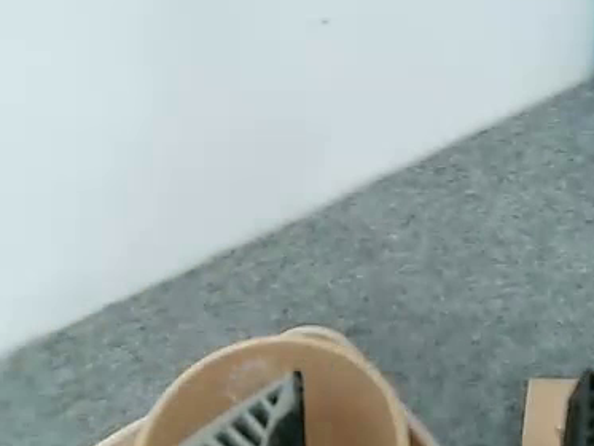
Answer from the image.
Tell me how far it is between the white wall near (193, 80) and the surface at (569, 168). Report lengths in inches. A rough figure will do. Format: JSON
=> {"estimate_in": 8}
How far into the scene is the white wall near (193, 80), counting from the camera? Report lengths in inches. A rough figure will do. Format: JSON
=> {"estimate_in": 16}
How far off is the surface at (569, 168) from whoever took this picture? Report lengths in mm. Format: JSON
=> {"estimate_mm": 394}
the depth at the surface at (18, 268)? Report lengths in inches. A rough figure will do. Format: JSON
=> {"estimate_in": 16}
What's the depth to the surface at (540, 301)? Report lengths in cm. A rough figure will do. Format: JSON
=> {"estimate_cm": 35}
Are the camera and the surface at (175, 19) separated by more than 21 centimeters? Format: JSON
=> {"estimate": true}
